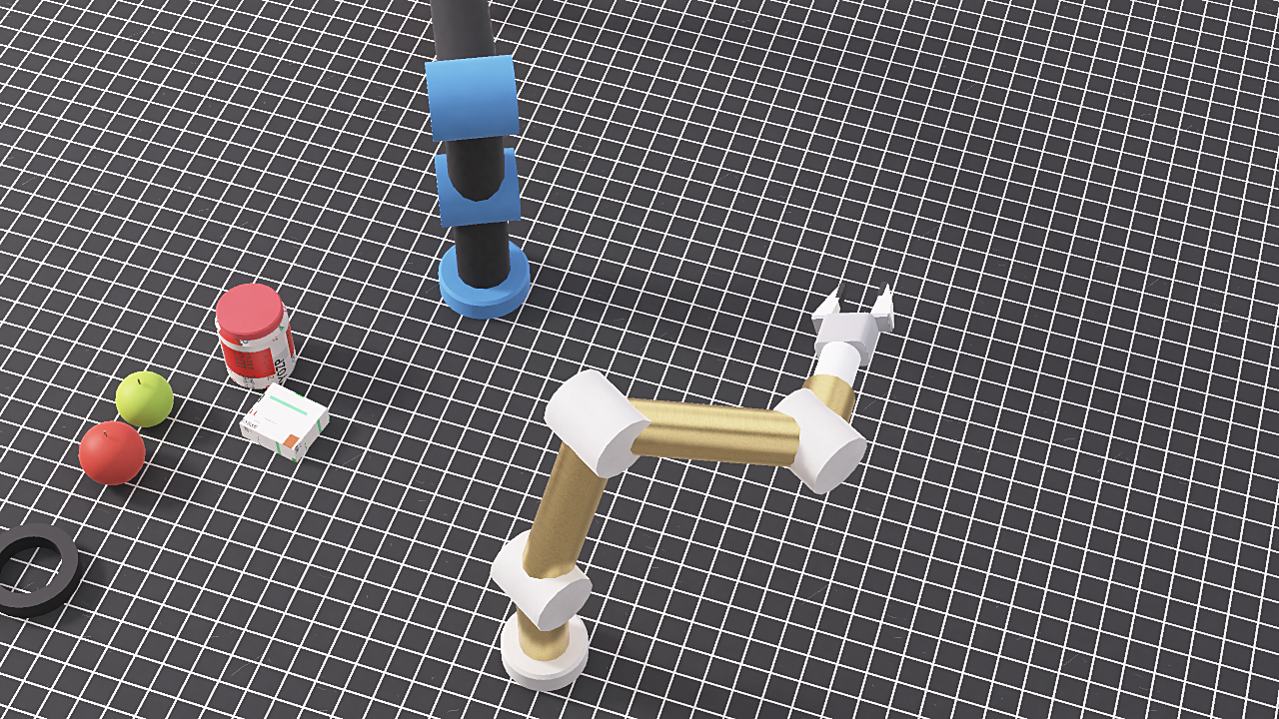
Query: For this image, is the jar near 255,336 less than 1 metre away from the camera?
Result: no
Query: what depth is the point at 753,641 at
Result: 2.23 metres
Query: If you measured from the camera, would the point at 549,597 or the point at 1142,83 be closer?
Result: the point at 549,597
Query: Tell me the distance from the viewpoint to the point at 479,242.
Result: 2.42 metres
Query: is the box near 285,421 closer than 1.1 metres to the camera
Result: no
